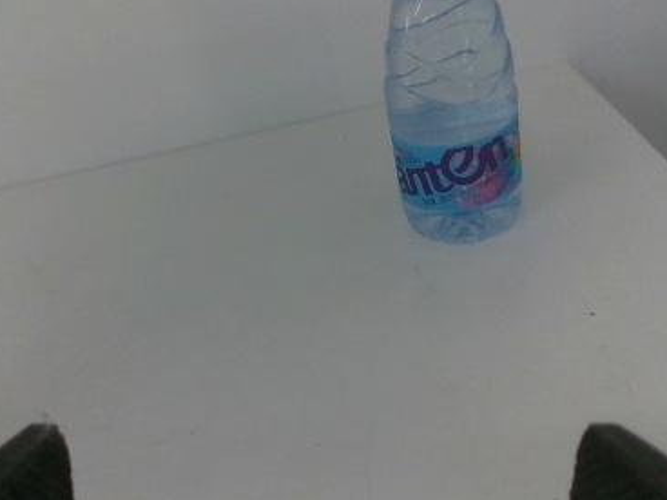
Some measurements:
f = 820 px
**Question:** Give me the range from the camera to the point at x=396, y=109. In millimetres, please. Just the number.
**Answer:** 421

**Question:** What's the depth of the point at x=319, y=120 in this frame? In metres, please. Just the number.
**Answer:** 0.627

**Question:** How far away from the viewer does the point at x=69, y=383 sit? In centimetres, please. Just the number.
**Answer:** 39.7

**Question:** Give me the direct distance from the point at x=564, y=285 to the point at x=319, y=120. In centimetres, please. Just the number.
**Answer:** 28.1

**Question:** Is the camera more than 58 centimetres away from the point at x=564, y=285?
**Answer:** nope

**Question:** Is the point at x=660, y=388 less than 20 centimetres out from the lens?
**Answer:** nope

